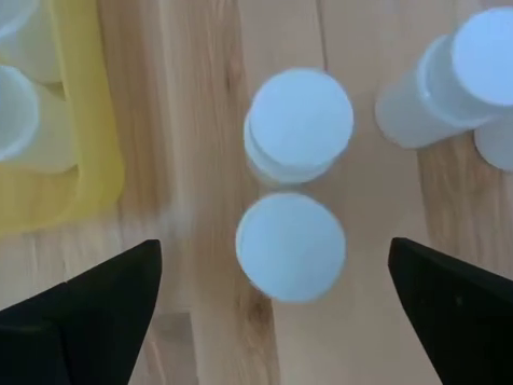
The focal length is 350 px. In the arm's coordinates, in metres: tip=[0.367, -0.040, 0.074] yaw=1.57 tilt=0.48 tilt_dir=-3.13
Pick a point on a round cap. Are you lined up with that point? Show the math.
Round cap: at (291, 237)
Spot straight below the gripper: (277, 254)
Offset right in the image ≈ 0.004 m
Offset up in the image ≈ 0.006 m
Image right, in the arm's axes = (cos(yaw), sin(yaw)) = (cos(1.57), sin(1.57)) = (0.001, 1.000)
Image up, in the arm's axes = (-sin(yaw), cos(yaw)) = (-1.000, 0.001)
Move = offset right * image right + offset up * image up = 0.004 * (0.001, 1.000) + 0.006 * (-1.000, 0.001) = (-0.006, 0.004) m
Goal = tip + move = (0.367, -0.040) + (-0.006, 0.004) = (0.361, -0.036) m
Length of the move = sqrt((-0.006)^2 + 0.004^2) = 0.007 m
Lined up (within 0.02 m)? 0.007 < 0.02, so yes
